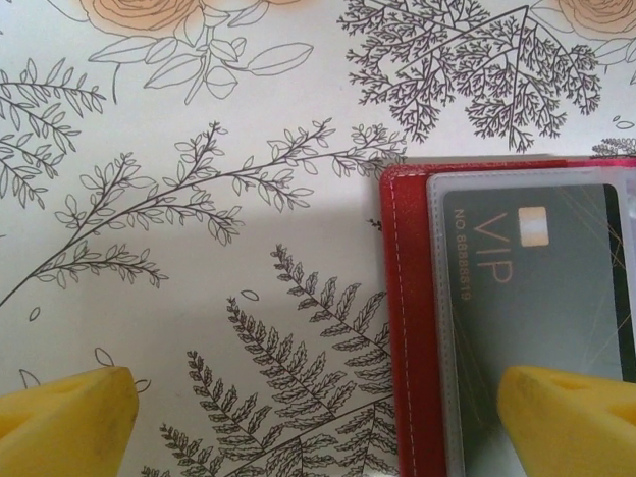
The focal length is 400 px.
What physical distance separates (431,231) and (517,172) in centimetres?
3.1

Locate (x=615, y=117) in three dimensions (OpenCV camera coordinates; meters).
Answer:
(0.096, -0.039, 0.125)

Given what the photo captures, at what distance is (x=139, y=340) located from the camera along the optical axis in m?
0.110

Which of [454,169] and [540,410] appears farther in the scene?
[454,169]

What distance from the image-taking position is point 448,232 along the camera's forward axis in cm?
10.8

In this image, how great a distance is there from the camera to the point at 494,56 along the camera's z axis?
0.406 ft

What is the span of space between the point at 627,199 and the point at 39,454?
0.493 ft

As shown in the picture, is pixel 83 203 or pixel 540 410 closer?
pixel 540 410

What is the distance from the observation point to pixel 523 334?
4.25 inches

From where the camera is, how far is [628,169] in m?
0.117

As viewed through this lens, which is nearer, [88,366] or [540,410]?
[540,410]

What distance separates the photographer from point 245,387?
111 millimetres

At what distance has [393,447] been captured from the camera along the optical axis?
0.113 metres

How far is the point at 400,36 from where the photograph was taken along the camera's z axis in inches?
4.79

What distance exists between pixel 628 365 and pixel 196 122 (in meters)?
0.142

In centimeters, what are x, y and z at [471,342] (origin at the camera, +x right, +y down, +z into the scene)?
(4.2, 2.8, 10.7)

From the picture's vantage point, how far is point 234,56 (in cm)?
11.7

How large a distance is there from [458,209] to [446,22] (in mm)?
62

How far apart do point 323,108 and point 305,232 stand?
38 mm

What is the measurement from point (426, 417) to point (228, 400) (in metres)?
0.055

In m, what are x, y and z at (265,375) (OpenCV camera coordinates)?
(-0.015, 0.039, 0.112)
